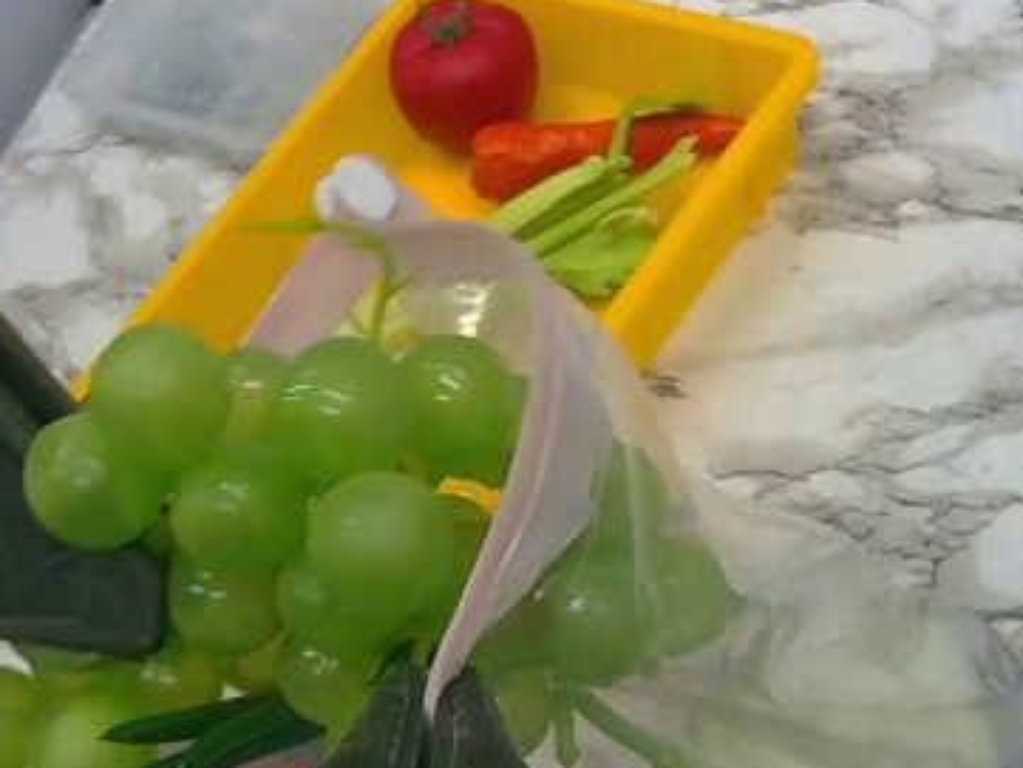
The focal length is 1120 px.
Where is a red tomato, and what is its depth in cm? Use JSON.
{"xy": [460, 58], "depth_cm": 56.8}
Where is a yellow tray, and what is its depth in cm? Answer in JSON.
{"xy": [610, 49], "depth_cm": 56.8}
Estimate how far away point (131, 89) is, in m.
0.74
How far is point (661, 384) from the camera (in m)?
0.52
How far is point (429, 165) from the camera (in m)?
0.62
